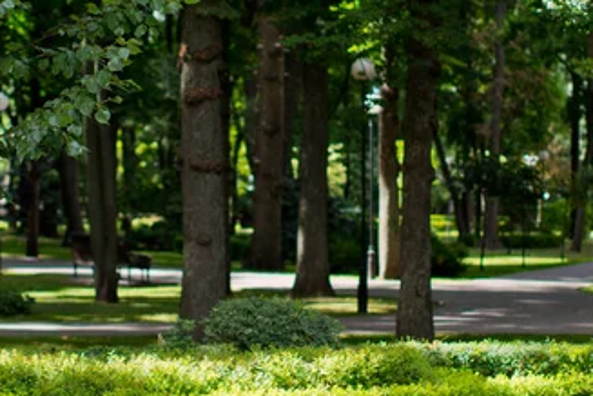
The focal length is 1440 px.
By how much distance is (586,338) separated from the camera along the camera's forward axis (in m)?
21.8

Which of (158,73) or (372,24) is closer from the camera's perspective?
(372,24)

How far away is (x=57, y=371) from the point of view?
1247cm

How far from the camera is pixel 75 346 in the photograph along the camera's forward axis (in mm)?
19874

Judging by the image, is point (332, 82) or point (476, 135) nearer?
point (332, 82)

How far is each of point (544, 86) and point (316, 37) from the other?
3761 centimetres

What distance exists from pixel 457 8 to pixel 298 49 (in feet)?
11.7

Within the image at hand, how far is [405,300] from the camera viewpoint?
19.7 metres

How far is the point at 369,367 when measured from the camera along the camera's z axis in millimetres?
12774

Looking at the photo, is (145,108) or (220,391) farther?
(145,108)

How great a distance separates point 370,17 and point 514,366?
5629 millimetres

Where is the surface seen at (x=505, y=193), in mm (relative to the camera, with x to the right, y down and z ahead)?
(6443, -140, 44586)

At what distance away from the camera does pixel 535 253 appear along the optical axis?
5657 cm

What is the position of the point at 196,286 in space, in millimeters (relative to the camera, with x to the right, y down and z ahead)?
(-1277, 1126, 18439)

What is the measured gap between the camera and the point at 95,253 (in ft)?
97.6

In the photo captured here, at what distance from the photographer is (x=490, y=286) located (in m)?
36.3

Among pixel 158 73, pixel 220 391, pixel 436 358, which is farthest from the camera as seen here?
pixel 158 73

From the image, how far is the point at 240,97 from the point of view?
193ft

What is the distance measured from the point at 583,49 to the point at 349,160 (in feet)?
106

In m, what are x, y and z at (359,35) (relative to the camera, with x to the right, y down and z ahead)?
(0.87, -2.22, 19.69)

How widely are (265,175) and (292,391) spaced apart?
25.1m

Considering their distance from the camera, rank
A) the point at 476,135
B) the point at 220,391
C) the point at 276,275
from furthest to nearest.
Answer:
1. the point at 476,135
2. the point at 276,275
3. the point at 220,391

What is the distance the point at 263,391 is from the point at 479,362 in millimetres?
3631
